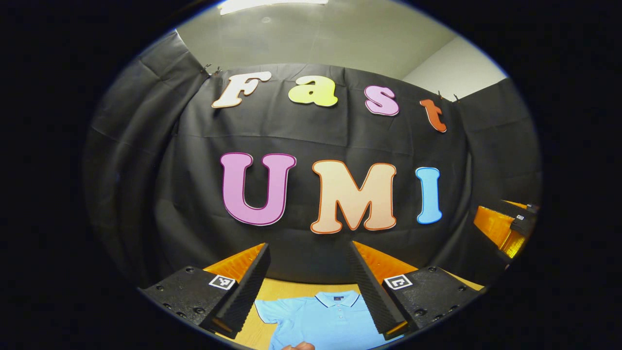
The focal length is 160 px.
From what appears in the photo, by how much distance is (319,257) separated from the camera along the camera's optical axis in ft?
1.650

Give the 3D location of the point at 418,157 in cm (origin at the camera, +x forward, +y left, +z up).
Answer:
(54.1, -45.8, 9.7)

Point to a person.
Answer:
[299,346]

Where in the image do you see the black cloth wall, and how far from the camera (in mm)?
(311, 131), 583 mm

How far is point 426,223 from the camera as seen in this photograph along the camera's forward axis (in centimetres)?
48.4

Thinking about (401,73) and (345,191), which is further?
(401,73)

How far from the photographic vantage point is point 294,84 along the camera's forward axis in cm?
65.6

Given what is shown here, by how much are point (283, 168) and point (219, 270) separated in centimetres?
45.3

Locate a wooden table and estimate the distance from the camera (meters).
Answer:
(279,288), 0.457 meters

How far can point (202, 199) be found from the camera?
20.58 inches

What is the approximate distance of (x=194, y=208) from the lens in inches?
20.39

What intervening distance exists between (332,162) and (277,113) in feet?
1.116

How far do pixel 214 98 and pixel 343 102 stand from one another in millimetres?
682

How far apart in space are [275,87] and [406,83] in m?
0.835

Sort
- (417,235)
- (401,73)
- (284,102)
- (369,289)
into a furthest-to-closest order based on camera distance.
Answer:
(401,73) > (284,102) > (417,235) > (369,289)

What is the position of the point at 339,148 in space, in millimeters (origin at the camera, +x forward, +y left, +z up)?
(567, -111, 121)

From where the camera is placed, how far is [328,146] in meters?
0.568

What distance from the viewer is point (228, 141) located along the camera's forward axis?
1.833 feet

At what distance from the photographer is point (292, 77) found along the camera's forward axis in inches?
26.49

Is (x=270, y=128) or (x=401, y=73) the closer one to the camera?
(x=270, y=128)
